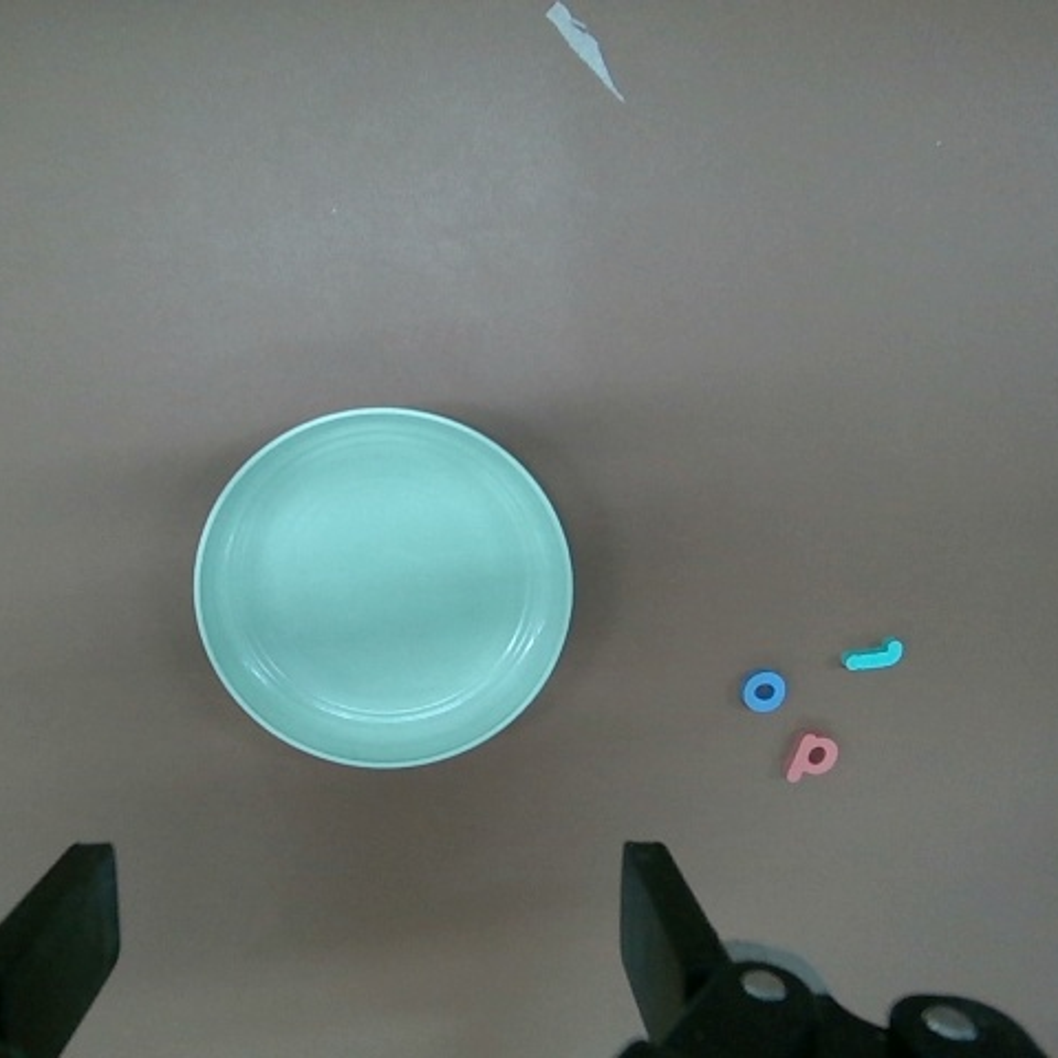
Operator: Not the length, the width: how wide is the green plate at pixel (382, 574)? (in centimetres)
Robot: 19.7
